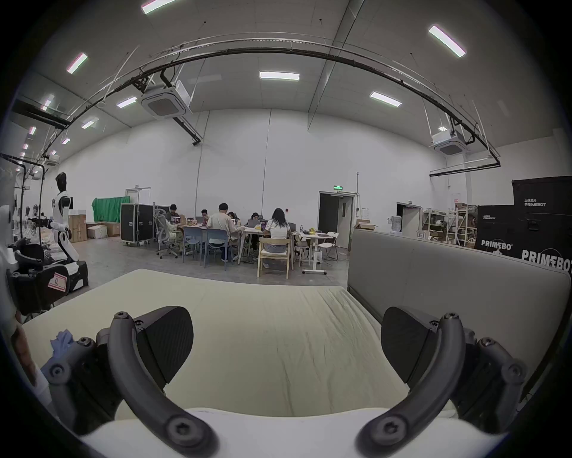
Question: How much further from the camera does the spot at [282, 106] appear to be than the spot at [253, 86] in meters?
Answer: 1.28

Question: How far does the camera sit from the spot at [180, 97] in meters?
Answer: 2.24

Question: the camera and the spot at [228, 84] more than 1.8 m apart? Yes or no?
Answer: yes

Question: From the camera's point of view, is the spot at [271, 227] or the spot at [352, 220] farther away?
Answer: spot at [352, 220]

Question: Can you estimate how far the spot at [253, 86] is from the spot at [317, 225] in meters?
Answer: 5.55

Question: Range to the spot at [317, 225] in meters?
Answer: 6.24

